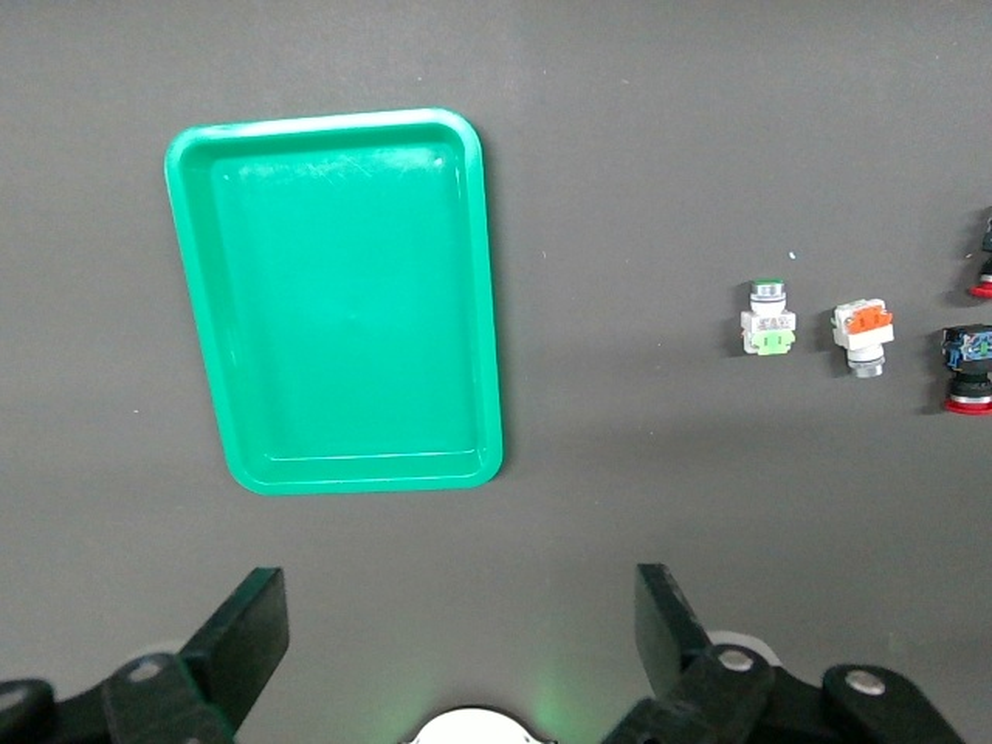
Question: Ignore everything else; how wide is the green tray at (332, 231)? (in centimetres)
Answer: That'd be about 27 cm.

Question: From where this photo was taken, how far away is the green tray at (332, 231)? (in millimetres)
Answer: About 533 mm.

